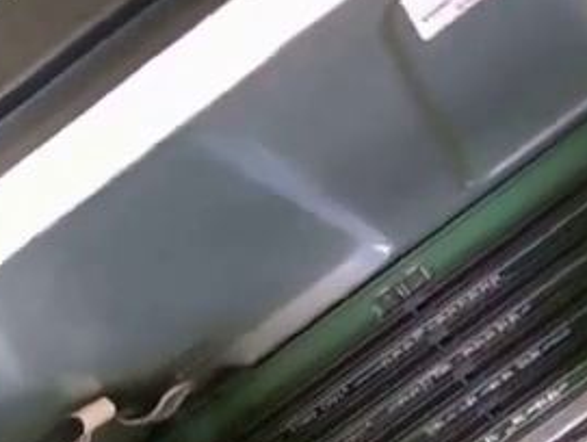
**Along the viewing direction, how far away is point (111, 271)?
a. 38.6 centimeters b. 6.9 centimeters c. 12.3 centimeters d. 21.8 centimeters**
c.

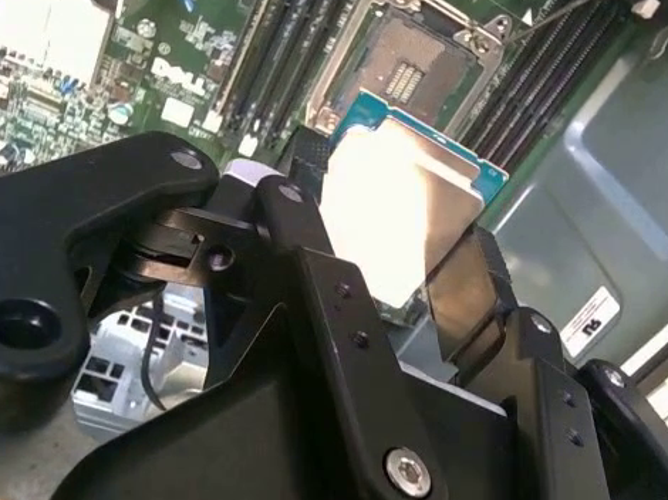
**Along the viewing direction, how far away is point (115, 347)?
a. 33.4 centimeters b. 20.2 centimeters c. 55.1 centimeters d. 90.9 centimeters**
a.

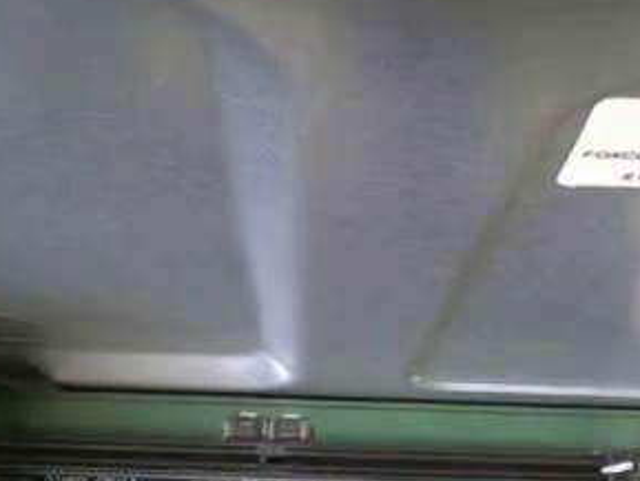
**Along the viewing direction, how far away is point (16, 282)?
a. 6.9 centimeters b. 13.0 centimeters**
b.

